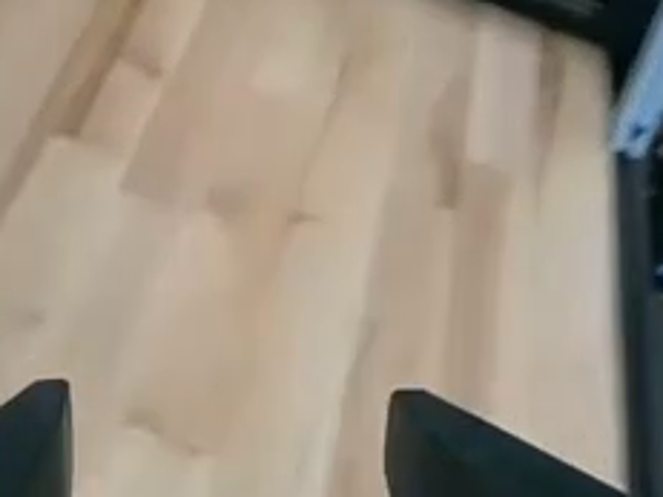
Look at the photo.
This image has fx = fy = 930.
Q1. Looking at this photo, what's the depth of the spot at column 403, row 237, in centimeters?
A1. About 57 cm from the camera.

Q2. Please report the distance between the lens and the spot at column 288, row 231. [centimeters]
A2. About 53 cm from the camera.

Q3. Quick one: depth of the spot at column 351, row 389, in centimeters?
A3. Roughly 48 cm.

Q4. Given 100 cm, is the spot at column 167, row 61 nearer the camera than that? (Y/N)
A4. Y

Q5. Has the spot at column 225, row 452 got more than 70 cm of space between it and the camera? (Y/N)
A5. N

